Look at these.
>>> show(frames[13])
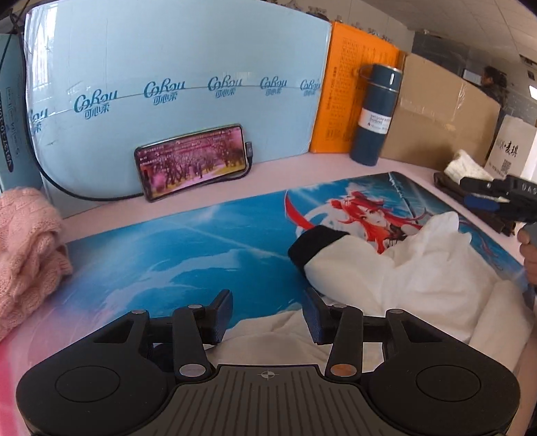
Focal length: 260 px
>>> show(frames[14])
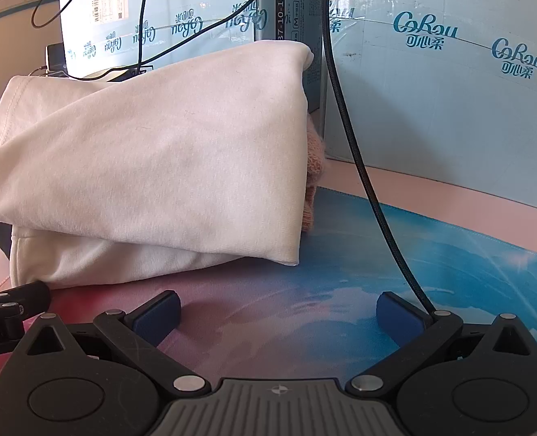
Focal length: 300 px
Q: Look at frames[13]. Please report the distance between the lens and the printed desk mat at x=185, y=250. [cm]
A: approximately 25.3 centimeters
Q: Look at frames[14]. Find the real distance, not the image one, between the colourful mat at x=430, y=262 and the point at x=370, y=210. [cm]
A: approximately 6.5 centimeters
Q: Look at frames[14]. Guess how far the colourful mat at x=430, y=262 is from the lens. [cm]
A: approximately 17.7 centimeters
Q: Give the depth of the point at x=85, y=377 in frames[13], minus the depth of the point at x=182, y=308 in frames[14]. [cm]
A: -10.9 centimeters
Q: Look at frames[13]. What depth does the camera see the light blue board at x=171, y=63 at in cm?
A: approximately 26.0 centimeters
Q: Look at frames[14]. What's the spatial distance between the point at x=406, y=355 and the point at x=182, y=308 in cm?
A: approximately 12.2 centimeters
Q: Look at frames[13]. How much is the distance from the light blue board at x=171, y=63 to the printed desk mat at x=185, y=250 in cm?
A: approximately 22.7 centimeters
